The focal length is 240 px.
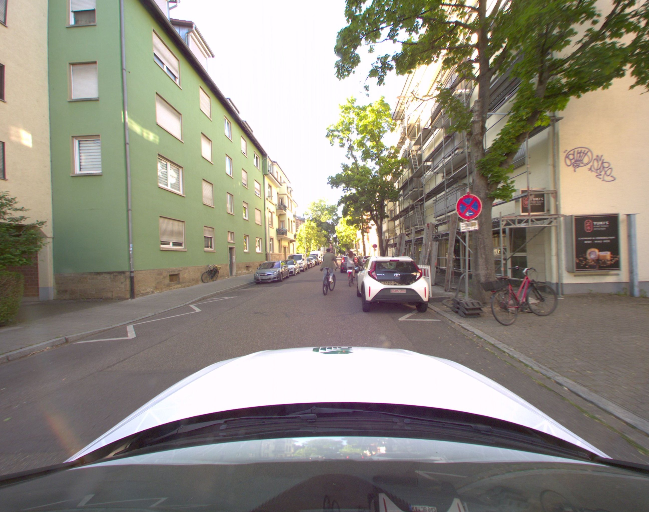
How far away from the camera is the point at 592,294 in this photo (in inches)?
263

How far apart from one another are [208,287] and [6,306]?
764cm

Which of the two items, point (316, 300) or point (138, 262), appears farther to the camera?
point (138, 262)

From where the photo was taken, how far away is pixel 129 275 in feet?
31.9

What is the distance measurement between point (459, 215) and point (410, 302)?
2.44m

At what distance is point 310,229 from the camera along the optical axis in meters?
63.9

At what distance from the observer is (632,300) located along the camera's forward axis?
5.78 meters

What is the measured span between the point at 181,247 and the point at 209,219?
11.2ft

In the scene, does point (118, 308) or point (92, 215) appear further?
point (92, 215)

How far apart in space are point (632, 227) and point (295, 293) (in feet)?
35.3

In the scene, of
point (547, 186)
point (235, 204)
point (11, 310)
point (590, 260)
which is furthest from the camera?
point (235, 204)

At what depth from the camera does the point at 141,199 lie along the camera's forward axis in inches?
413

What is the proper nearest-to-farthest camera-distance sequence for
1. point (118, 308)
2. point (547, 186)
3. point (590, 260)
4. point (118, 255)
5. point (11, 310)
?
1. point (11, 310)
2. point (590, 260)
3. point (547, 186)
4. point (118, 308)
5. point (118, 255)

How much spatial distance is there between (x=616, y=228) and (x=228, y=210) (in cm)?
2102

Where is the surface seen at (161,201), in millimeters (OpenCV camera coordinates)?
(-8066, -2510, 11708)

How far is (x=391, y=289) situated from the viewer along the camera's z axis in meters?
6.24

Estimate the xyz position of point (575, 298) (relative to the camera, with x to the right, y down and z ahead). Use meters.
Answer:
(6.60, 1.15, 6.50)

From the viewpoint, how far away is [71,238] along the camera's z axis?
9784 millimetres

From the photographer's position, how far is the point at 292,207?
39426mm

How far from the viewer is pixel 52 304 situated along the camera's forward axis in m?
9.00

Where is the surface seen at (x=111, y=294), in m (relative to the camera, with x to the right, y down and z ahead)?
(-8.66, 1.58, 9.65)

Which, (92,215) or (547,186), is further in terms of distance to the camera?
(92,215)

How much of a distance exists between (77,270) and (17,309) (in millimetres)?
4299
